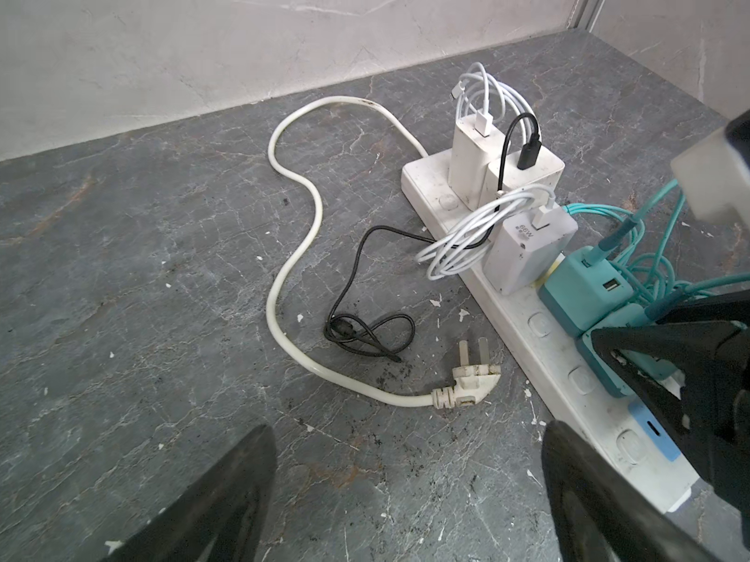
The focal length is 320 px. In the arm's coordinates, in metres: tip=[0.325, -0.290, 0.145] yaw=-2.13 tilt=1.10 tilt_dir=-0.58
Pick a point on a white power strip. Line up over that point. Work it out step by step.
White power strip: at (511, 311)
Where the gripper would land: (400, 482)
Error right in the image ≈ 0.080 m
Error up in the image ≈ 0.100 m
Image right, in the arm's axes = (cos(yaw), sin(yaw)) = (cos(-2.13), sin(-2.13)) = (-0.531, -0.848)
Image up, in the arm's axes = (-sin(yaw), cos(yaw)) = (0.848, -0.531)
Move = error right × image right + error up × image up = 0.080 × (-0.531, -0.848) + 0.100 × (0.848, -0.531) = (0.042, -0.121) m
Target = tip + move = (0.325, -0.290) + (0.042, -0.121) = (0.367, -0.411) m
Distance to move = √(0.042² + (-0.121)²) = 0.128 m
Lined up before moving (within 0.02 m)? 0.128 ≥ 0.02, so no
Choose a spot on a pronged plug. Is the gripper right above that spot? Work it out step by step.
Pronged plug: at (612, 385)
Where the gripper would land: (400, 482)
Error right in the image ≈ 0.131 m
Error up in the image ≈ 0.045 m
Image right, in the arm's axes = (cos(yaw), sin(yaw)) = (cos(-2.13), sin(-2.13)) = (-0.531, -0.848)
Image up, in the arm's axes = (-sin(yaw), cos(yaw)) = (0.848, -0.531)
Move = error right × image right + error up × image up = 0.131 × (-0.531, -0.848) + 0.045 × (0.848, -0.531) = (-0.031, -0.135) m
Target = tip + move = (0.325, -0.290) + (-0.031, -0.135) = (0.294, -0.425) m
Distance to move = √((-0.031)² + (-0.135)²) = 0.139 m
Lined up (within 0.02 m)? 0.139 ≥ 0.02, so no
